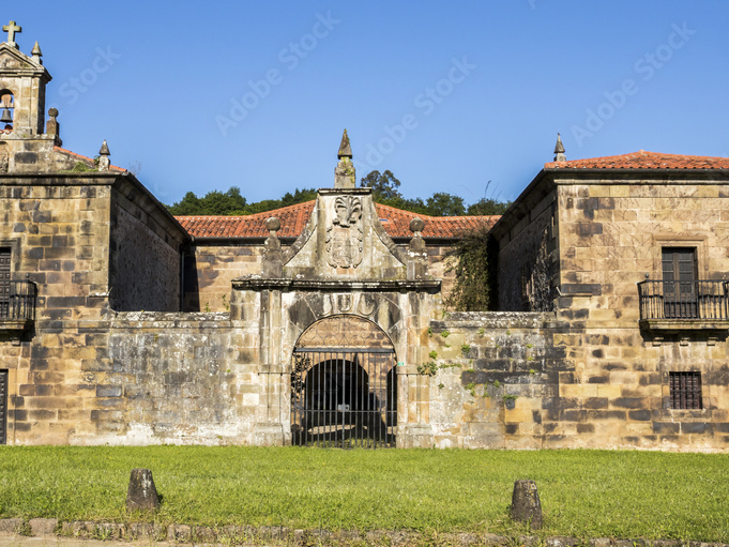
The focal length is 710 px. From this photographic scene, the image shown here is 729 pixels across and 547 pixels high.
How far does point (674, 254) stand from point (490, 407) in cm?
595

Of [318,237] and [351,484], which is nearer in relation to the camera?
[351,484]

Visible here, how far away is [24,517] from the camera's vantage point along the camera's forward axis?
24.9 ft

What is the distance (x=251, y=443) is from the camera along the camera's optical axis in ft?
52.2

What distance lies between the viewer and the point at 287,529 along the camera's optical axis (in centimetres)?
728

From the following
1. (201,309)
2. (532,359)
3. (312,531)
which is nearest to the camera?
(312,531)

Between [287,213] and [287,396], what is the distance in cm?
1166

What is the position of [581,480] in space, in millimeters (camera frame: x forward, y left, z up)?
(11006, -3336, -3180)

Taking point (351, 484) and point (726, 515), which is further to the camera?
point (351, 484)

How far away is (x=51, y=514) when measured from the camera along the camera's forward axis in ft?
25.5

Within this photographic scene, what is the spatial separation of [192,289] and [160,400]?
828 cm

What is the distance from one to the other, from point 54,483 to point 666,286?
1393 centimetres

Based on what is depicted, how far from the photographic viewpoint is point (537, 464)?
13105 mm

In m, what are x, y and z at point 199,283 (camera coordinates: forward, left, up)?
(24.06, 5.62, -0.33)

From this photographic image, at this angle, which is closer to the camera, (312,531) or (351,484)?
(312,531)

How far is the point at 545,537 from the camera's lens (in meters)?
7.23

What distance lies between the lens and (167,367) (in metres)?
16.3

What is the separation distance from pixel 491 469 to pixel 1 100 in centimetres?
1517

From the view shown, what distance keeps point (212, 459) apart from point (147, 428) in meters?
3.74

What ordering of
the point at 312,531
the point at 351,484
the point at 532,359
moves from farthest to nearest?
the point at 532,359, the point at 351,484, the point at 312,531

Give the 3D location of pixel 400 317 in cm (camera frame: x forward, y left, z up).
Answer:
(1643, -83, -102)

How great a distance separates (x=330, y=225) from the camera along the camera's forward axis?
16.8 metres

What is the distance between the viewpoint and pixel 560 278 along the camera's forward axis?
17.0 m
